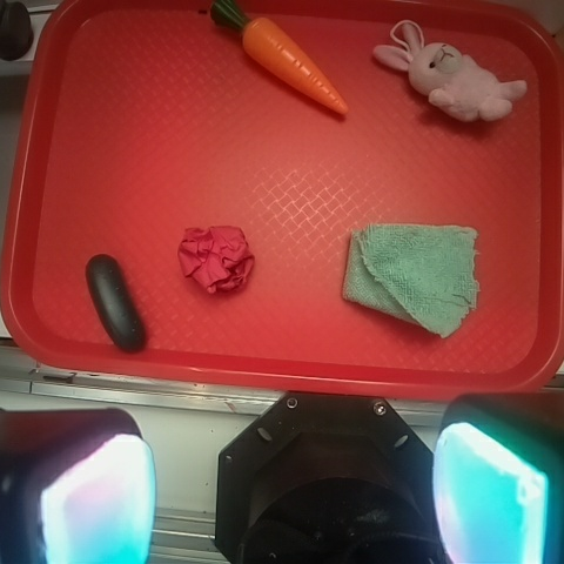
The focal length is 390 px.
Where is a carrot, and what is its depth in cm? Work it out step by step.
Location: (287, 53)
Edge pixels: (266, 70), (293, 42)
Size in pixels = √((293 − 266)² + (70 − 42)²) = 39 px
Physical size ≈ 2.8 cm
Distance from the camera = focal length × physical size ÷ size in pixels = 390 × 2.8 ÷ 39 = 28.0 cm
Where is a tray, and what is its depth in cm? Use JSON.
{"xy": [55, 175], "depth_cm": 29.8}
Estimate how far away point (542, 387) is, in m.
0.276
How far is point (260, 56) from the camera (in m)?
0.284
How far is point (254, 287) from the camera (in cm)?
29.0
